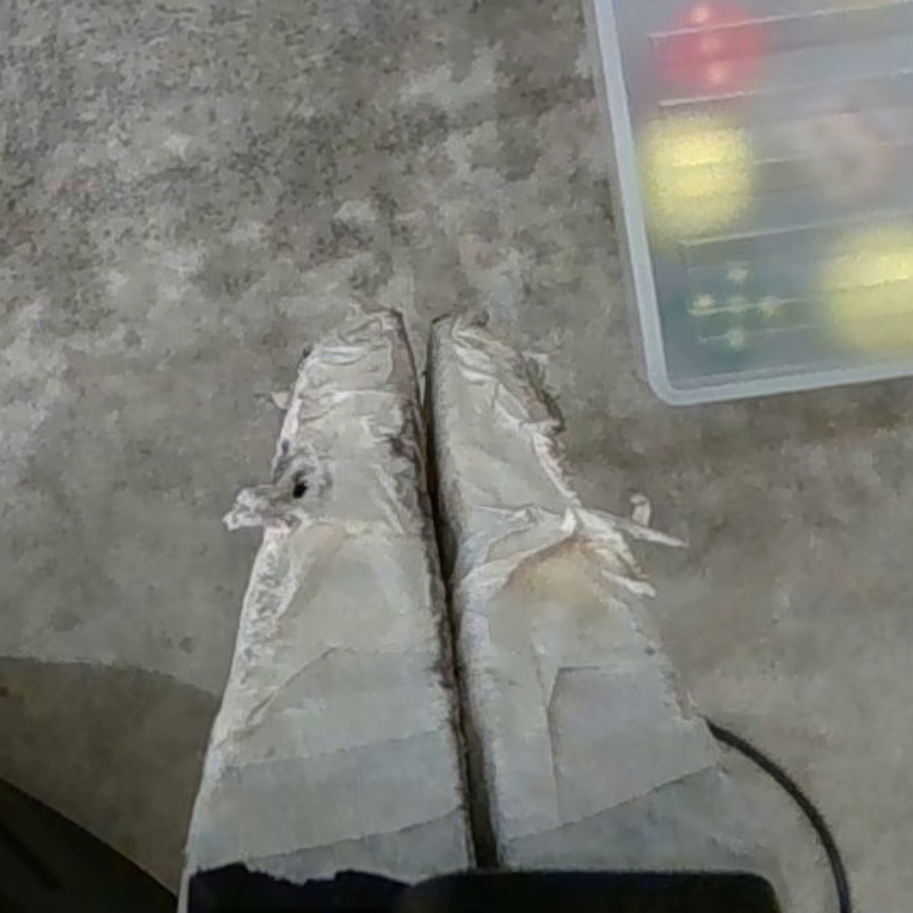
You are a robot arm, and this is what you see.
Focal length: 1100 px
Question: In the real world, how wide is the dark green dotted cube? No need to be exact.
Answer: 46 millimeters

Question: Measure the brownish die @ (845, 148) to the red die @ (709, 48), straight line. No need to be exact.
Answer: 81 millimeters

